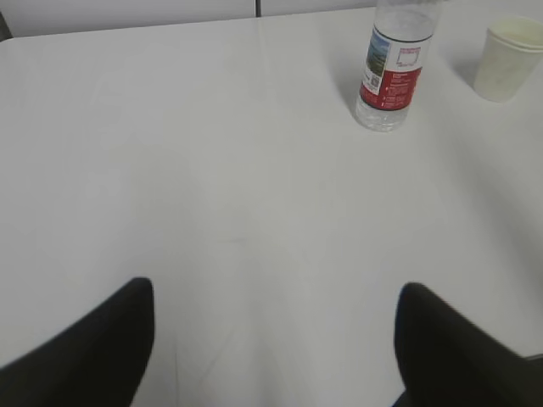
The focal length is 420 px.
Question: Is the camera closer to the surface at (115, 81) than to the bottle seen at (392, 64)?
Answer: no

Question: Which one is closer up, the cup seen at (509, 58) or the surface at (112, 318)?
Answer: the surface at (112, 318)

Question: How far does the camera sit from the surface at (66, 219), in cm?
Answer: 42.7 cm

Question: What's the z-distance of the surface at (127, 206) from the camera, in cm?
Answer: 43.7 cm

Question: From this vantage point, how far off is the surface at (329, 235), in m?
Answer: 0.413 m

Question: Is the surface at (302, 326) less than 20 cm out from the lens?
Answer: no

